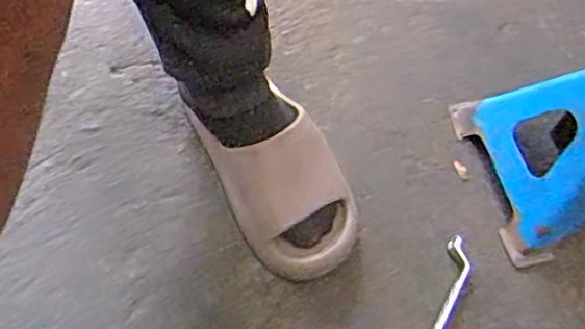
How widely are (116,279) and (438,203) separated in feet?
1.176

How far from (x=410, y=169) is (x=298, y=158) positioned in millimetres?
158

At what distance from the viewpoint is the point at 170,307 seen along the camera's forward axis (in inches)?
27.21

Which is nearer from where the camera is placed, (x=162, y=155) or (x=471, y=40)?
(x=162, y=155)

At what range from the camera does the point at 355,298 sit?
0.708 metres

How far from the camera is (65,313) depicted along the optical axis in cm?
68.0

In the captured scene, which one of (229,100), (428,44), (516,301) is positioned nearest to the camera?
(229,100)

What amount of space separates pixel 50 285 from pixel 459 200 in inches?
17.71

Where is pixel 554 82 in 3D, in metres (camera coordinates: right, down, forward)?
(0.268, -0.085, 0.729)

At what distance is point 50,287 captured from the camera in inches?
27.41

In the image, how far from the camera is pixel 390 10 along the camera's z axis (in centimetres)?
87.8

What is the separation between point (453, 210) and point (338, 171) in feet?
0.465

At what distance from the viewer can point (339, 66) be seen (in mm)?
829

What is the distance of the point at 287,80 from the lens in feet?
2.740

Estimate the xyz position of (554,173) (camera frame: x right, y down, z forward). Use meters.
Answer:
(0.270, 0.009, 0.734)

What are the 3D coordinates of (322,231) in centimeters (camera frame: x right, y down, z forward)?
(2.9, 6.9, 71.0)

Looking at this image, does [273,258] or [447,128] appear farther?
[447,128]

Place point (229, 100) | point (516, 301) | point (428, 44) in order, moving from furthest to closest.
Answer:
point (428, 44), point (516, 301), point (229, 100)

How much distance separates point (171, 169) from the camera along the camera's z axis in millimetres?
753

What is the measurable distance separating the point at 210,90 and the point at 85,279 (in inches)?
9.64

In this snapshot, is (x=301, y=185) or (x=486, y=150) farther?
(x=486, y=150)

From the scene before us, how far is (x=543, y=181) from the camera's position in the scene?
2.435 feet

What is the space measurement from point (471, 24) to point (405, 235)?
0.298 m
